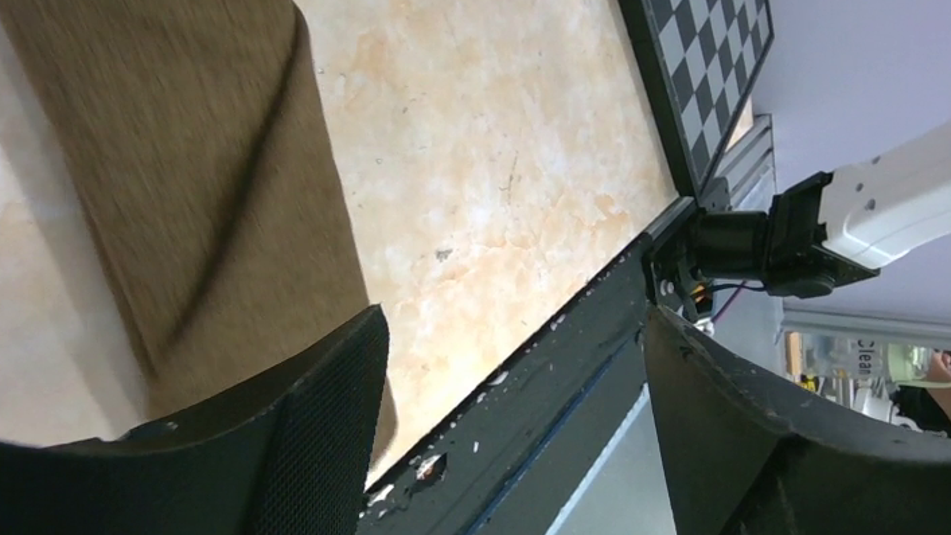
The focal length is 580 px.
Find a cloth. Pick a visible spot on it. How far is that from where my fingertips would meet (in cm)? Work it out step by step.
Where the fingertips would meet: pixel (516, 321), depth ≈ 14.9 cm
Cloth: pixel (152, 20), depth ≈ 16.2 cm
Forward = object depth − fingertip depth = 16.2 − 14.9 = 1.3 cm
Right of the fingertips ≈ -10.3 cm
Down from the fingertips ≈ -8.3 cm
Straight-line distance = √(forward² + right² + down²) = √(1.3² + (-10.3)² + (-8.3)²) = 13.3 cm
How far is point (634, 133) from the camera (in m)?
0.457
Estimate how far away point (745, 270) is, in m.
0.498
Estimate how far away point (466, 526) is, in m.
0.312
